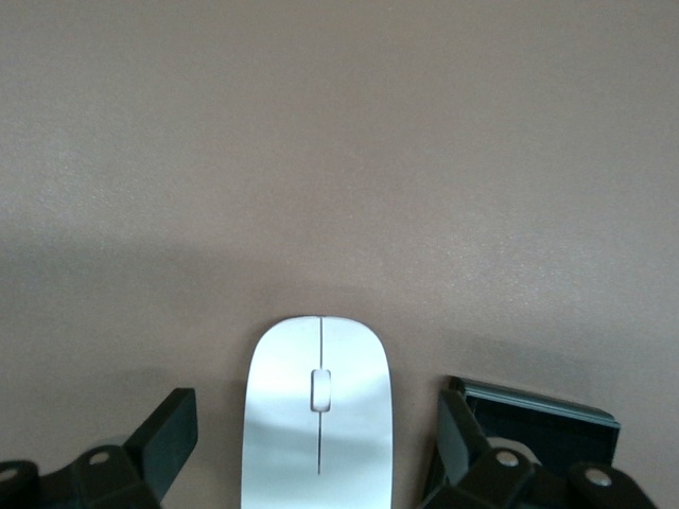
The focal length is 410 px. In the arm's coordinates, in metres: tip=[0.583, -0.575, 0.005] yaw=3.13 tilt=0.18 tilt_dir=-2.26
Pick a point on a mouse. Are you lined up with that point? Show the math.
Mouse: at (316, 428)
Going straight down, the gripper lands at: (317, 414)
Offset right in the picture ≈ -0.001 m
Offset up in the picture ≈ 0.000 m
Picture right, in the arm's axes = (cos(yaw), sin(yaw)) = (cos(3.13), sin(3.13)) = (-1.000, 0.012)
Picture up, in the arm's axes = (-sin(yaw), cos(yaw)) = (-0.012, -1.000)
Move = offset right · picture right + offset up · picture up = -0.001 · (-1.000, 0.012) + 0.000 · (-0.012, -1.000) = (0.001, 0.000) m
Target = tip + move = (0.583, -0.575) + (0.001, 0.000) = (0.584, -0.575) m
Distance to move = √(0.001² + 0.000²) = 0.001 m
Lined up (within 0.02 m)? 0.001 < 0.02, so yes
